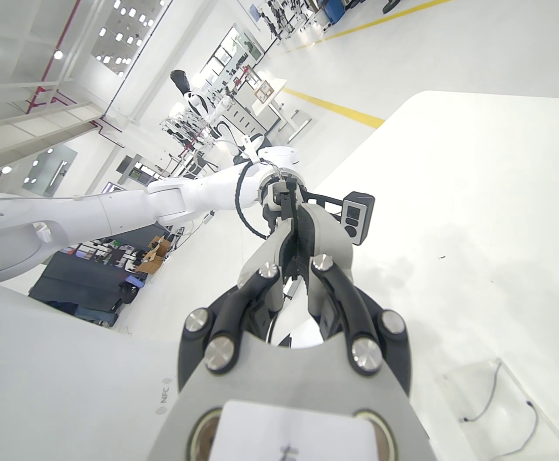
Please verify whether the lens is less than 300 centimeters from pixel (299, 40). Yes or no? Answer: no
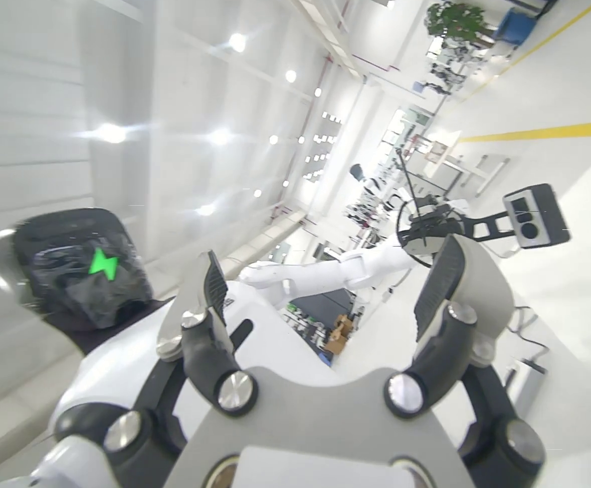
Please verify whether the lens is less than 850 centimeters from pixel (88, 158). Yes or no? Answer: yes
